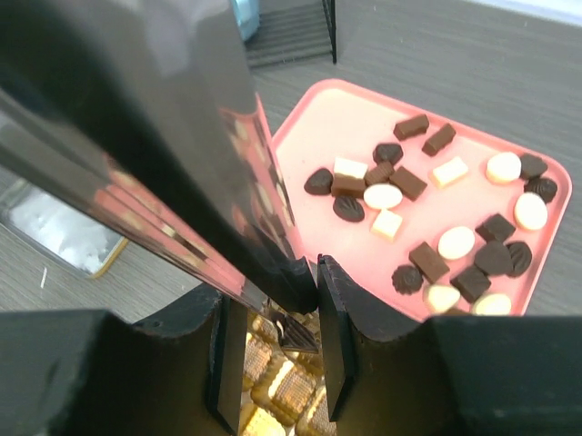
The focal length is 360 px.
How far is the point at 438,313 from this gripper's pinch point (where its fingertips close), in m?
0.230

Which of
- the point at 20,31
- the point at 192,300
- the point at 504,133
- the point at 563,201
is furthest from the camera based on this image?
the point at 504,133

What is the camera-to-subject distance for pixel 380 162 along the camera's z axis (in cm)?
39.7

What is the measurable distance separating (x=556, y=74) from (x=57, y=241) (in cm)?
62.9

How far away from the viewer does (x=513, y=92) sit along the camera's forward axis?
42.2 cm

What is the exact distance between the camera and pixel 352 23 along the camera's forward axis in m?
0.502

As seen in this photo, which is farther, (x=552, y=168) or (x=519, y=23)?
(x=519, y=23)

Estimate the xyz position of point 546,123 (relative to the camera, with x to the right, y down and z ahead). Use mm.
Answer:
(287, -106, 399)

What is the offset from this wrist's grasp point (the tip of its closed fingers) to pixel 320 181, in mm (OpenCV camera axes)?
(33, -58, 239)

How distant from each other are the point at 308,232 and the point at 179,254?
1.041 feet

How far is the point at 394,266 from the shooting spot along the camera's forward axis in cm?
35.3

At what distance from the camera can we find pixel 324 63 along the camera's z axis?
47.7 cm

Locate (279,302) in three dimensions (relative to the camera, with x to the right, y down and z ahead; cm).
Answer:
(-0.4, 2.6, 10.8)

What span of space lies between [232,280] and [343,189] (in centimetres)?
30.6

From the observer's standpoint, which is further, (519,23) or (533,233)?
(519,23)

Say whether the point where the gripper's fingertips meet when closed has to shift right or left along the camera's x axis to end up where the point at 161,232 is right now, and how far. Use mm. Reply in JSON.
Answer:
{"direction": "left", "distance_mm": 18}

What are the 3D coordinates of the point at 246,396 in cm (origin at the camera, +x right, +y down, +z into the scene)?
(-4.0, 15.5, 30.7)

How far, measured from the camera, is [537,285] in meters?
0.331

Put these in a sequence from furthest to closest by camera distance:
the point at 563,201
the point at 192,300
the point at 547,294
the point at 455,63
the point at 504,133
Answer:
the point at 455,63
the point at 504,133
the point at 563,201
the point at 547,294
the point at 192,300

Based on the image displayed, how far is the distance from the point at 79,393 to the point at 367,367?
36mm

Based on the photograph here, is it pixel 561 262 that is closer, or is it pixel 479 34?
pixel 561 262

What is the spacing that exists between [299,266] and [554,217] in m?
0.355

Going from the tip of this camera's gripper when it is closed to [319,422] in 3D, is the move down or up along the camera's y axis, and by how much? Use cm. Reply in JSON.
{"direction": "down", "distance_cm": 15.2}

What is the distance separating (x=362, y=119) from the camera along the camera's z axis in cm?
42.8

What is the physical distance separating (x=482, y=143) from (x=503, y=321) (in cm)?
41.6

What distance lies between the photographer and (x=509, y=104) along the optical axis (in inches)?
16.35

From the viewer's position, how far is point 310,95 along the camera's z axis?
44.6 cm
